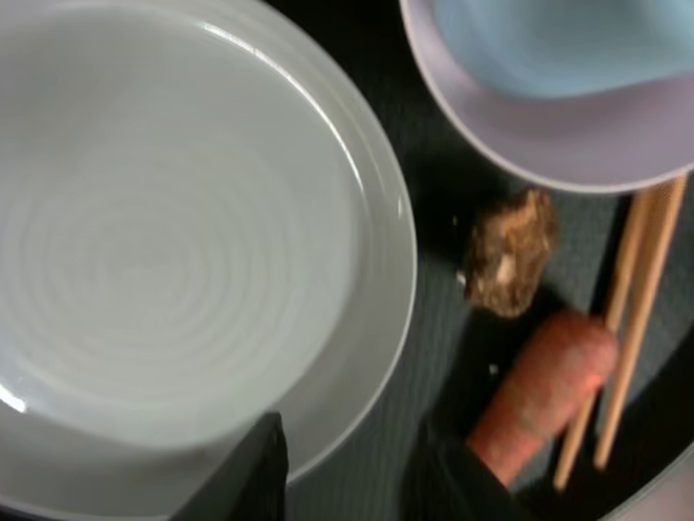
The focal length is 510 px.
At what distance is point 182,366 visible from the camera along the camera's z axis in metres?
0.19

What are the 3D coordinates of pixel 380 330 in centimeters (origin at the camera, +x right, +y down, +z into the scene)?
(1.2, 2.5, 18.2)

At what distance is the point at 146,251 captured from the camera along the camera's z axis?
0.18m

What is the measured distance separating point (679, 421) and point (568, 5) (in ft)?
0.63

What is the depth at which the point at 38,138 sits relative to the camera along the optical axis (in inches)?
6.26

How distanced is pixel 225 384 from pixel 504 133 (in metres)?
0.13

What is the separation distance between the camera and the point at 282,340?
19.1 centimetres

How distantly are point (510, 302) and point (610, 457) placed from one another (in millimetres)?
105

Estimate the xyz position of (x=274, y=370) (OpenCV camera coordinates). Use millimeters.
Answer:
(-28, 42, 195)

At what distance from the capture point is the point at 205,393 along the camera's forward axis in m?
0.20

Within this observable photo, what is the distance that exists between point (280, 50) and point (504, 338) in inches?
5.41

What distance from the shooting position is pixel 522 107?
0.17 m

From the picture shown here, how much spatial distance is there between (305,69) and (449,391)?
0.451 ft

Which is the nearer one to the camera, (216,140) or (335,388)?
(216,140)

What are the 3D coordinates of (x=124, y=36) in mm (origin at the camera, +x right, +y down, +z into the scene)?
(-66, -66, 150)

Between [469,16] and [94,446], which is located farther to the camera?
[94,446]

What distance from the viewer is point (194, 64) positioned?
157 millimetres

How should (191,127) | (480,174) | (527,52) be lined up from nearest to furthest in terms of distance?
(527,52) → (191,127) → (480,174)

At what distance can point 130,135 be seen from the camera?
163mm

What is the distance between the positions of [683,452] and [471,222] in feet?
0.46

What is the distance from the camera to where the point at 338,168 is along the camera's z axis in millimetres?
174

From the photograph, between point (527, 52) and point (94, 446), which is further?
point (94, 446)

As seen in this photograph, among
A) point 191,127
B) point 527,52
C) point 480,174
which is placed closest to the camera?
point 527,52
